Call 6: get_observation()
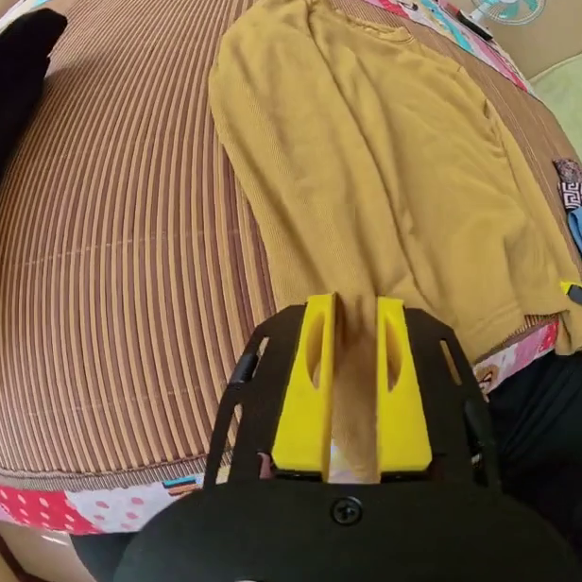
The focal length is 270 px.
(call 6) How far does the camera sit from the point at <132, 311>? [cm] Roughly 18.3 centimeters.
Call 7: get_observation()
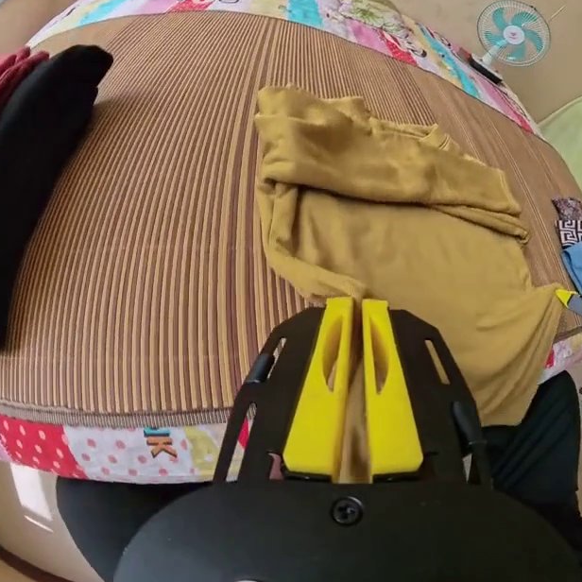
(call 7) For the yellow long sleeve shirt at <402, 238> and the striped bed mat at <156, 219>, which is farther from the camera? It would be the yellow long sleeve shirt.
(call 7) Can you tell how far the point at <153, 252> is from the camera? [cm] Around 26.9 centimeters.
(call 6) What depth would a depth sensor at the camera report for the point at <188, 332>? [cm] Roughly 18.9 centimeters.
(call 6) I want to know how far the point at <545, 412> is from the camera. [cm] Estimated at 35.3 centimeters.
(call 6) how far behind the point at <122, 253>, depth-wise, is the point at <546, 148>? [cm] Looks like 36.9 centimeters.
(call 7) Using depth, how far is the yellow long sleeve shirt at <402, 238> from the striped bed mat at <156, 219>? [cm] Approximately 30.8 centimeters.
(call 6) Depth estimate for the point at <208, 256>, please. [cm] The depth is 20.7 centimeters.
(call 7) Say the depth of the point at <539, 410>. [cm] I'd estimate 36.9 centimeters.
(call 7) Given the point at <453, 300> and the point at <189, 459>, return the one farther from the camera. The point at <453, 300>.
